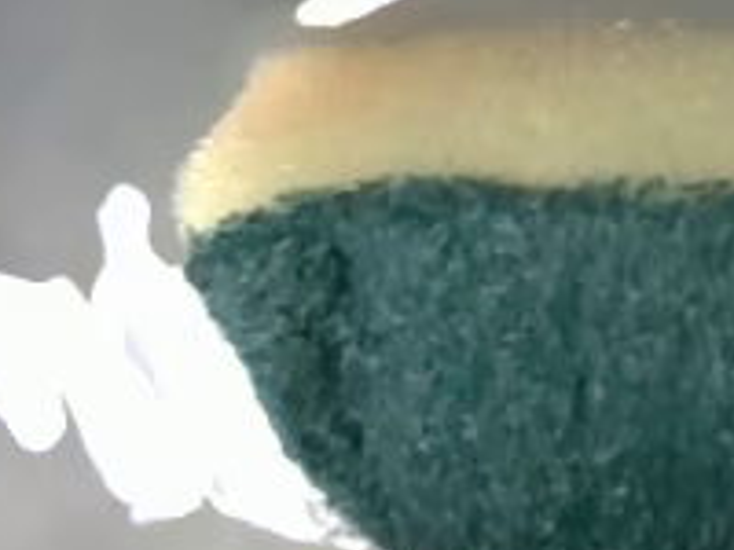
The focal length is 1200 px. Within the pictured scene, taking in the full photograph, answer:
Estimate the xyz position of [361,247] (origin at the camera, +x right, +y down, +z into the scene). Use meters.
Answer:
(0.000, -0.002, 0.070)

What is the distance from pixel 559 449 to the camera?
0.07 meters

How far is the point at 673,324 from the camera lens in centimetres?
6.4

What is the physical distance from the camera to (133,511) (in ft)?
0.37

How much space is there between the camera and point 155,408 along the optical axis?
0.350 feet

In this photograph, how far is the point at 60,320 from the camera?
0.10 meters

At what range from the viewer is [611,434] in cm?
6.6

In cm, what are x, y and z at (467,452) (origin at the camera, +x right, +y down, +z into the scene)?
(0.6, 1.0, 7.0)

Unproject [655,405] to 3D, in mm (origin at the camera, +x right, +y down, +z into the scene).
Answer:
(16, 7, 65)

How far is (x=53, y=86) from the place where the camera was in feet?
0.32

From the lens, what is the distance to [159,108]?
0.310 feet

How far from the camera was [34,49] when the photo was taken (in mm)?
95
